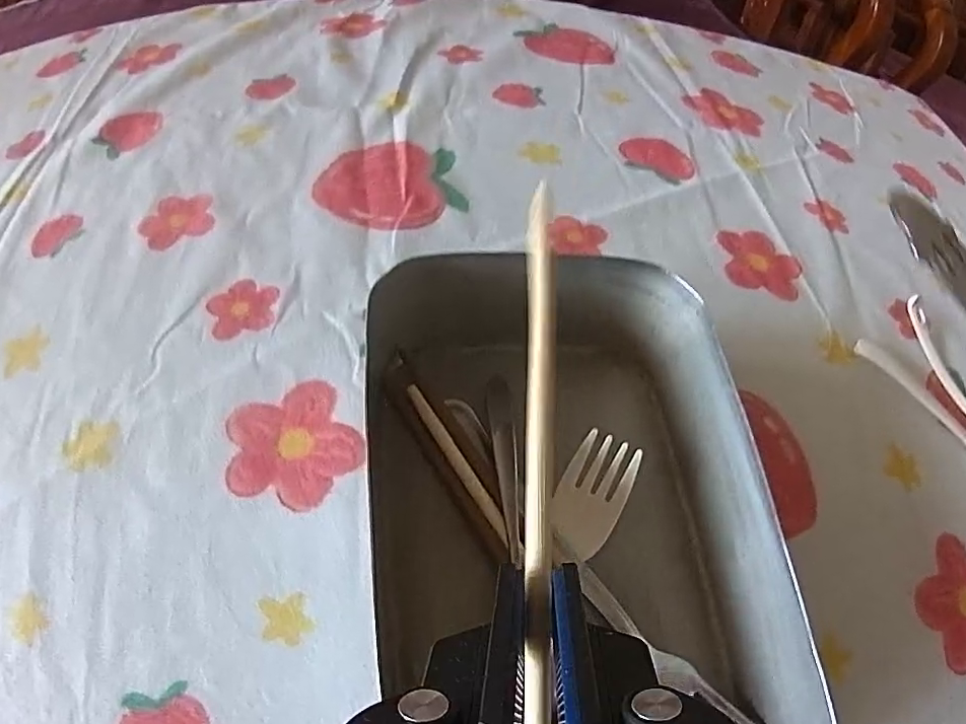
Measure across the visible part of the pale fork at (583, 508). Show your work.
Actual size ≈ 3.8 cm
Opposite edges: (566, 544), (613, 450)
Size in pixels = √((613 - 566)² + (544 - 450)²) = 105 px
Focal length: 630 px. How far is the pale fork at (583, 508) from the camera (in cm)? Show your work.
Depth = focal length · actual size / size in pixels = 630 · 3.8 / 105 = 22.8 cm
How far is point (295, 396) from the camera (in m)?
0.235
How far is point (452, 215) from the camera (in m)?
0.305
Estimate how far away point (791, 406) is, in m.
0.281
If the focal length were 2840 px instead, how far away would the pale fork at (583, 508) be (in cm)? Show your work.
Depth = focal length · actual size / size in pixels = 2840 · 3.8 / 105 = 102.8 cm
